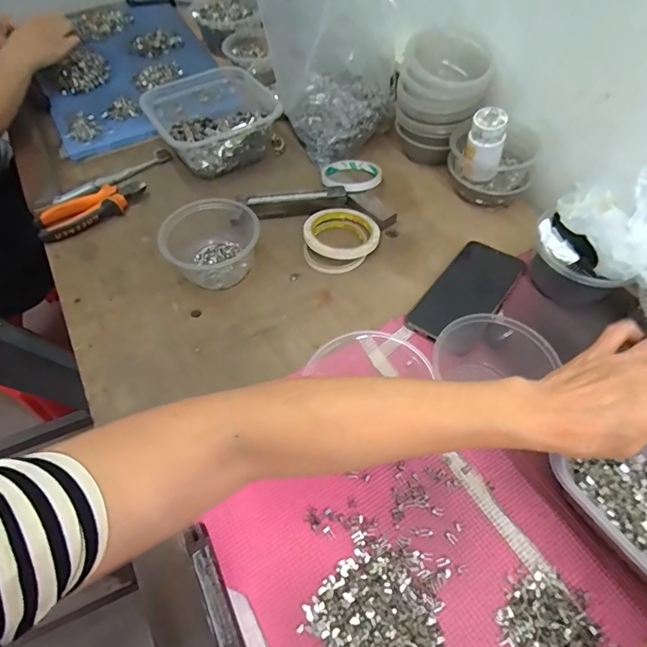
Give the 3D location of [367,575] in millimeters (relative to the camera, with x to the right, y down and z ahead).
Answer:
(35, 202, 356)

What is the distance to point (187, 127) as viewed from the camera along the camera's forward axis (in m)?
0.666

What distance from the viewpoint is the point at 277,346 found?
0.503 meters

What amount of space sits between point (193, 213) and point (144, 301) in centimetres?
12.2

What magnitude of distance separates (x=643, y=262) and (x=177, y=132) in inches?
23.68

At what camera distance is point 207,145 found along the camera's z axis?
62.3 centimetres

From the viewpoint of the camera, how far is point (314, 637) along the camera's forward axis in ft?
1.102

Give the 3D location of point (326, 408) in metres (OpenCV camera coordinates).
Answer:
(0.002, 0.057, 0.300)

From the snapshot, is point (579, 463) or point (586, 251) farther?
point (586, 251)

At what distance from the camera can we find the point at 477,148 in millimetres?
550

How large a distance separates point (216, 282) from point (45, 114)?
0.481 meters

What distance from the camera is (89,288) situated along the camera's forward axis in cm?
54.0

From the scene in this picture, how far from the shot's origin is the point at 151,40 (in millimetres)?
849

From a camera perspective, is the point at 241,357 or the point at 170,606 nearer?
the point at 170,606

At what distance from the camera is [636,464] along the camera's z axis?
1.308ft

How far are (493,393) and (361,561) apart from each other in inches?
7.02

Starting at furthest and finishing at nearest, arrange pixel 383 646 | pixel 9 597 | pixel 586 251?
pixel 586 251 → pixel 383 646 → pixel 9 597

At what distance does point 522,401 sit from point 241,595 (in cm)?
26.4

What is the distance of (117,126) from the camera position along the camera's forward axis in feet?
2.354

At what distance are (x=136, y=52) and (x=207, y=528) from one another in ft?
2.848

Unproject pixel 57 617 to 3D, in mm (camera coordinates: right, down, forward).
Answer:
(-478, 528, 797)

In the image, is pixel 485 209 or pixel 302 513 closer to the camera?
pixel 302 513

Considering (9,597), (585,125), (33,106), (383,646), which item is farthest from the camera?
(33,106)
